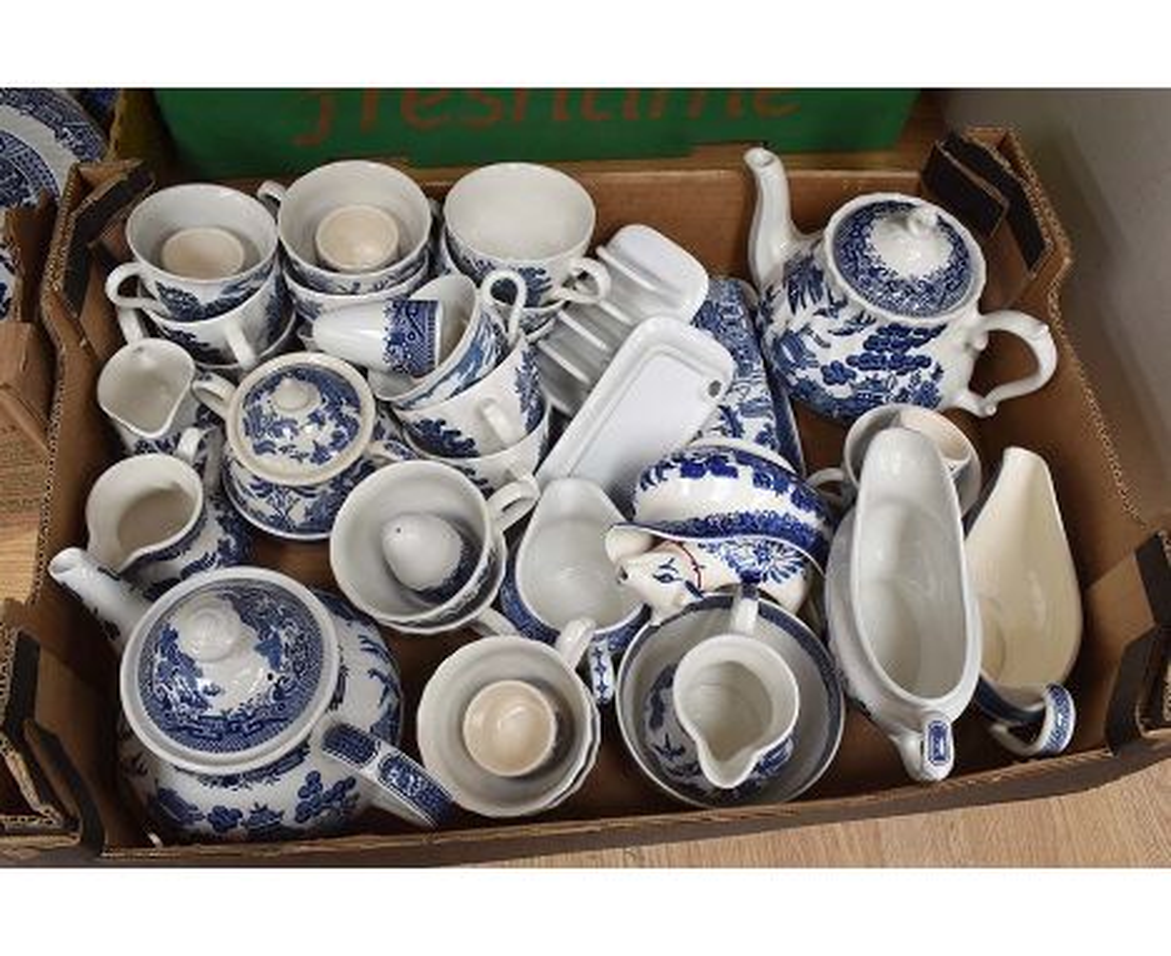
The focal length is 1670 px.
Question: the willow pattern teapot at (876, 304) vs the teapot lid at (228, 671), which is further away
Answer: the willow pattern teapot

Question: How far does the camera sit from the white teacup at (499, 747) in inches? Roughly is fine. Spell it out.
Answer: thirty-four inches

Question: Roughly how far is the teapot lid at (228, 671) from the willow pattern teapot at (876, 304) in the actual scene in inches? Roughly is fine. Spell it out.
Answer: sixteen inches

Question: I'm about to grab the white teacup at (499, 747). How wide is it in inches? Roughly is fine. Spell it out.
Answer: four inches

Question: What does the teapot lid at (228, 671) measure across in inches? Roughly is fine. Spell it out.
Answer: four inches

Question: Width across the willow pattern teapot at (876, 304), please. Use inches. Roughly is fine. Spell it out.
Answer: seven inches

